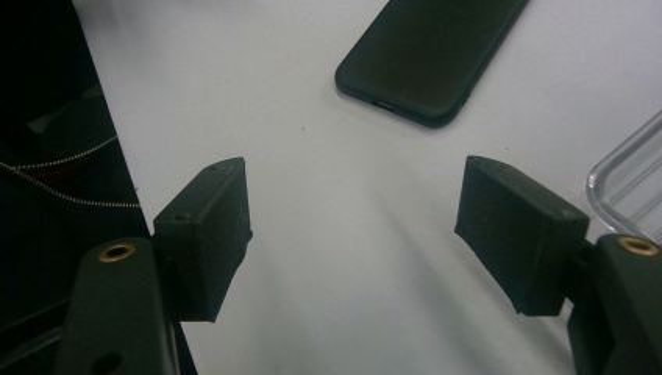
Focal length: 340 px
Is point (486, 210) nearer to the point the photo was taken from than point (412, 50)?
yes
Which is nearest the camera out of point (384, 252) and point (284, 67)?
point (384, 252)
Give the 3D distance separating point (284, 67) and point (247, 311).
15.8 centimeters
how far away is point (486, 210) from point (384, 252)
7.6 centimeters
